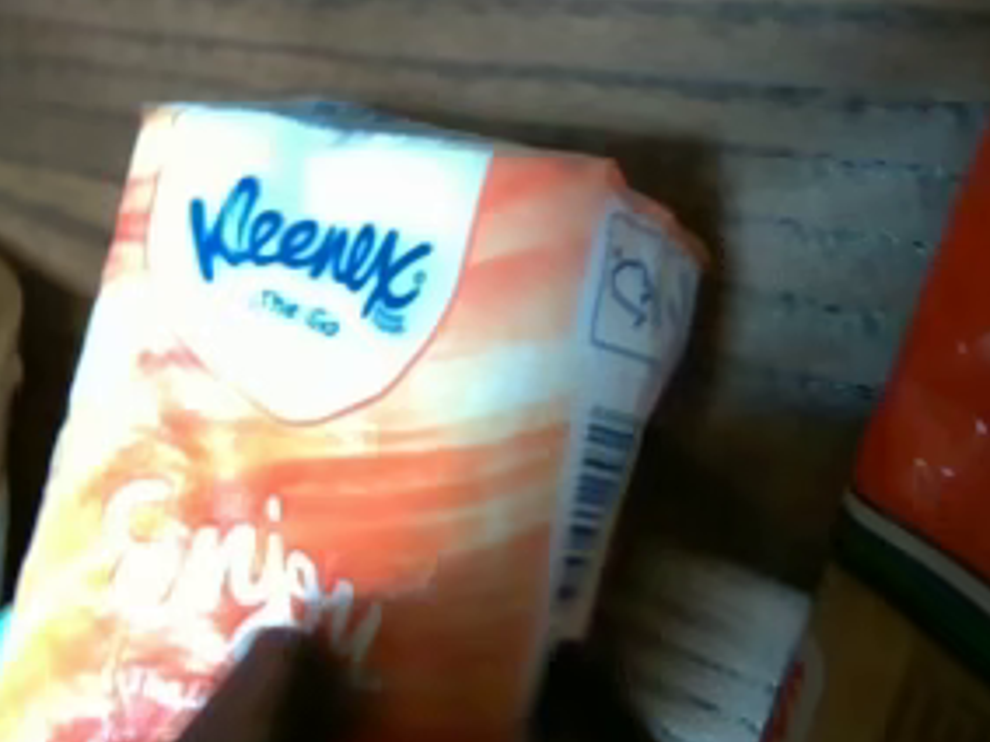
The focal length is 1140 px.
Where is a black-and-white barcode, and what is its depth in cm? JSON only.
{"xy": [613, 428], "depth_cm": 8.7}
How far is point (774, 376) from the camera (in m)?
0.108
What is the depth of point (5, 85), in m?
0.154
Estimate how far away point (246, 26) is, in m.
0.133
